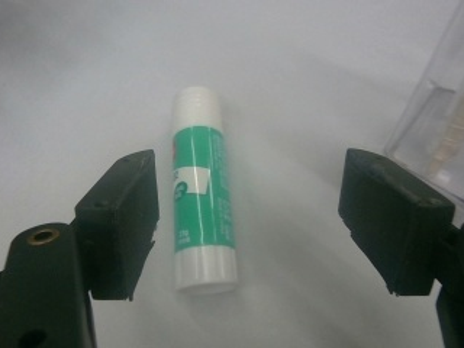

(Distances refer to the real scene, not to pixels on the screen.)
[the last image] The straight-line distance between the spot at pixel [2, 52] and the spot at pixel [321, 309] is 278 mm.
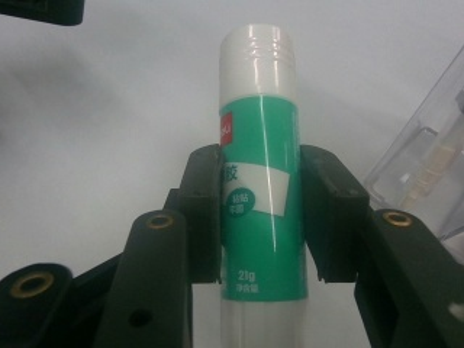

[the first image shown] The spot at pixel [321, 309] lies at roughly 126 mm from the camera.
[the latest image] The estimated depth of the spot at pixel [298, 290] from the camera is 72 mm.
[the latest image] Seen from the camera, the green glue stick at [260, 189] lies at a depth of 74 mm.
